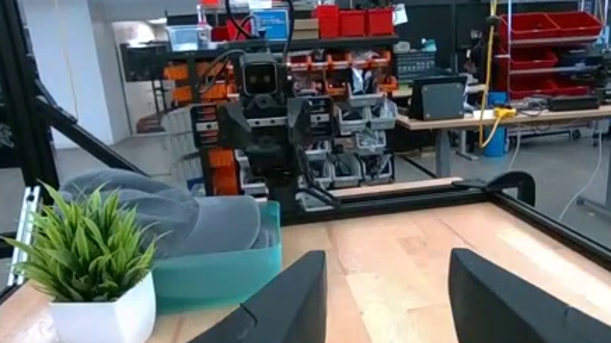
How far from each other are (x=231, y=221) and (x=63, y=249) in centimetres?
21.5

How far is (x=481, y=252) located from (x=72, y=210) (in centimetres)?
47.3

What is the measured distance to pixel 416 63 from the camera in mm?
5001

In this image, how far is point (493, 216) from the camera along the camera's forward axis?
70.5cm

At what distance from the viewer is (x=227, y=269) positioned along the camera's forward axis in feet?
1.695

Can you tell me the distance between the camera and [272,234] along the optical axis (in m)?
0.583

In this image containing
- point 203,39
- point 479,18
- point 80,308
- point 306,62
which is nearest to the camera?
point 80,308

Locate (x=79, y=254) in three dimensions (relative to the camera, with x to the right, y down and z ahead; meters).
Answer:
(-0.201, 0.074, 0.416)

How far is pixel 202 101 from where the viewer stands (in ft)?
9.091

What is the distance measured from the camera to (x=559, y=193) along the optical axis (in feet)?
10.662

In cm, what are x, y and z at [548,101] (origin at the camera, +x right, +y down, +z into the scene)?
(141.3, -40.7, 252.8)

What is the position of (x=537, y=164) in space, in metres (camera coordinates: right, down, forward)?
(2.174, -0.066, 4.067)

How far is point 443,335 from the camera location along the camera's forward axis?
412 mm

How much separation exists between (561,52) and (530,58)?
0.335 meters

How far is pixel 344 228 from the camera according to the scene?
2.375 ft

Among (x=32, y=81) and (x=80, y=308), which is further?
(x=32, y=81)

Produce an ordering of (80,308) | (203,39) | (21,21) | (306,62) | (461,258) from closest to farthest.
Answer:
1. (461,258)
2. (80,308)
3. (21,21)
4. (306,62)
5. (203,39)

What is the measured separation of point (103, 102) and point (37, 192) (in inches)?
202.44

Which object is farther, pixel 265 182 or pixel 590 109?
pixel 590 109

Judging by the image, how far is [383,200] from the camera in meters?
0.795

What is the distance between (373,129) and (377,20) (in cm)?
56.6

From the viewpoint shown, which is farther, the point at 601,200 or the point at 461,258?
the point at 601,200

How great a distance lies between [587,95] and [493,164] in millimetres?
1543
